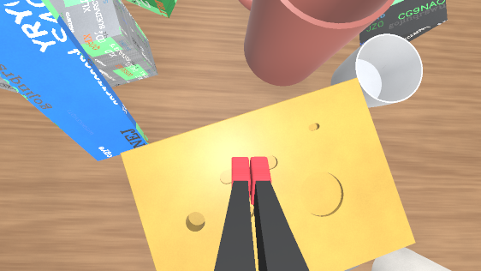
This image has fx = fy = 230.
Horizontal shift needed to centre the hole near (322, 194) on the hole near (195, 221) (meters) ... 0.089 meters
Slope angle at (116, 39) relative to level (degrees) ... 89°
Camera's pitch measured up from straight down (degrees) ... 5°
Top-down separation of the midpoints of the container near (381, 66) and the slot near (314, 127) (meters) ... 0.082 meters
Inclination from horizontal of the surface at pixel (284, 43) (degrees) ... 90°
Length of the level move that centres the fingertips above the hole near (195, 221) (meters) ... 0.050 meters
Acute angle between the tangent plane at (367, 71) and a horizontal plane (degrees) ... 0°
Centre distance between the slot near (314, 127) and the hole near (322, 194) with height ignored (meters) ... 0.047 meters
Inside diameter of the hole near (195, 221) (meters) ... 0.013 meters
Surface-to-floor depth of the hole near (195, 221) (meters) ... 0.013 meters
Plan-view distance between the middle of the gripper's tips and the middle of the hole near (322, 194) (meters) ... 0.057 meters
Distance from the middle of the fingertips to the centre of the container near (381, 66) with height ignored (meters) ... 0.138 meters
